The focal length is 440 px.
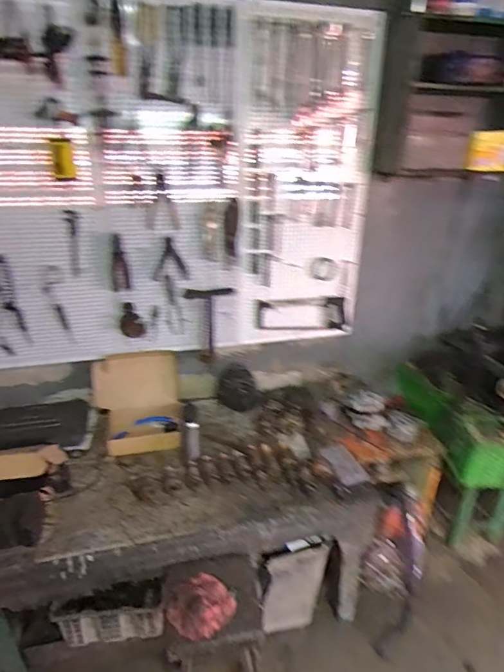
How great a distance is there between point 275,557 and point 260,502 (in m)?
0.168

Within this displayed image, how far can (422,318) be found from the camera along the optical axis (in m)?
2.125

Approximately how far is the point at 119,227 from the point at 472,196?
1.388 metres

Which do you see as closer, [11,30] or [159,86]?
[11,30]

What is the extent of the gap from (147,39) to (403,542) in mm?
1943

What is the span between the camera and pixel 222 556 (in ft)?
4.243

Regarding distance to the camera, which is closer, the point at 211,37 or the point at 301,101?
the point at 211,37

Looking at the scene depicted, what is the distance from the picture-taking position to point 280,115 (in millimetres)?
1519

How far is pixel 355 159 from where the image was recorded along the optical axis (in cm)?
166.0

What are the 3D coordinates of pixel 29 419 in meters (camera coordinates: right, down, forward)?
(-0.798, 0.301, 1.583)

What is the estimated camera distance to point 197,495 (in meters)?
1.406

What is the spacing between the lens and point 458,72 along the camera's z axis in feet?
4.975

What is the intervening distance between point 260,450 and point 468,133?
1.384 metres

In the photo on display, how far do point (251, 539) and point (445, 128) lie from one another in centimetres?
156.4

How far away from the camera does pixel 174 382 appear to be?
5.863 feet

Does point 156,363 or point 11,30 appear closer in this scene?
point 11,30

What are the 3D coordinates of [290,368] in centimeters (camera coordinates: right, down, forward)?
(17.1, 14.5, 197.6)

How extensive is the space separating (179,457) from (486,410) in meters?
1.204

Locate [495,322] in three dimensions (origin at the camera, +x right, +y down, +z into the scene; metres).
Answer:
(1.178, -0.067, 2.135)

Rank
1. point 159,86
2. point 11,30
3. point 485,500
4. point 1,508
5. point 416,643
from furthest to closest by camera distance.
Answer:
point 485,500 → point 416,643 → point 159,86 → point 1,508 → point 11,30

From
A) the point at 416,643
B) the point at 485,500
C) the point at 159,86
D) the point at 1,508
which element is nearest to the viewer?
the point at 1,508

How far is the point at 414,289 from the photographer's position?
2.011 meters

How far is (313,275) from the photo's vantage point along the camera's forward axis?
1.785 metres
